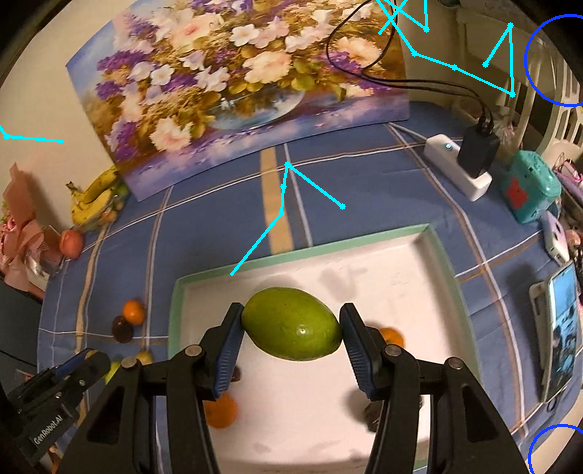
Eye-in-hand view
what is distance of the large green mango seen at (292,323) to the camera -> 9.3 centimeters.
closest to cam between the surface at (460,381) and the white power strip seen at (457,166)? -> The surface at (460,381).
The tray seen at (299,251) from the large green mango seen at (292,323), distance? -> 13.1 centimeters.
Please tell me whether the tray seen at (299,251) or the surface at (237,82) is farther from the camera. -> The surface at (237,82).
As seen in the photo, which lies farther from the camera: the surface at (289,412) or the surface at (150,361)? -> The surface at (150,361).
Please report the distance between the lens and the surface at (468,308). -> 17.3 centimeters.
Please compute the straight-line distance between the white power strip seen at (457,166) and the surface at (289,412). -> 36.2 centimeters.
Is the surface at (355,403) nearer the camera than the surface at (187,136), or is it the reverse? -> The surface at (355,403).
